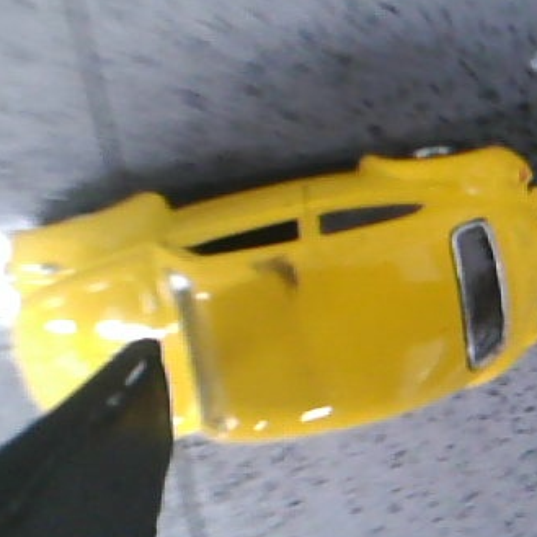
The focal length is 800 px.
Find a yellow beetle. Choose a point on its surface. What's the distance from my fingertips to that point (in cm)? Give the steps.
Where the fingertips would meet: at (402, 391), depth ≈ 11.7 cm
Yellow beetle: at (341, 299), depth ≈ 13.8 cm
Ahead = object depth − fingertip depth = 13.8 − 11.7 = 2.1 cm
Right of the fingertips ≈ -1.0 cm
Down from the fingertips ≈ -1.0 cm
Total distance = √(ahead² + right² + down²) = √(2.1² + (-1.0)² + (-1.0)²) = 2.5 cm
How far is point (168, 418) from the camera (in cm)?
11.0
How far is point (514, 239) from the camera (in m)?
0.147
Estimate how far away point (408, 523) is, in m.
0.183
